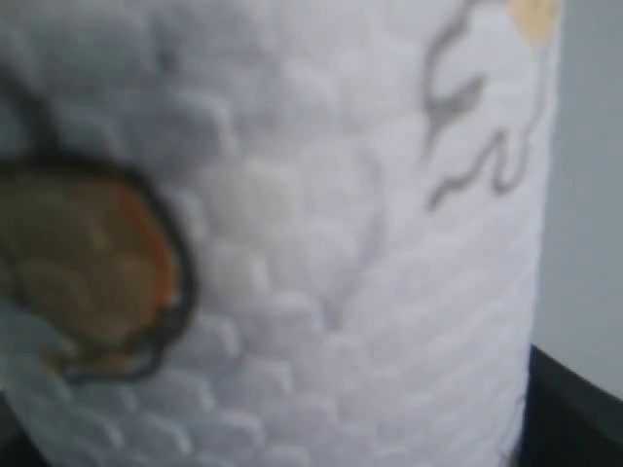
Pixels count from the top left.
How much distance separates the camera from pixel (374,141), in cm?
Pixel (374,141) has a depth from the camera of 4.8 cm.
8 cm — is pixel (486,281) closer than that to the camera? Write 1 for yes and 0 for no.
1
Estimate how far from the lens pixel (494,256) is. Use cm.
Pixel (494,256) appears at a camera distance of 6.1 cm.
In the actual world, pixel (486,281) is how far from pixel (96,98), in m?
Taking depth into account, pixel (486,281) and pixel (96,98) are 0.049 m apart.
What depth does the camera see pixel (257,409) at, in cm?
In camera coordinates, pixel (257,409) has a depth of 5.6 cm.
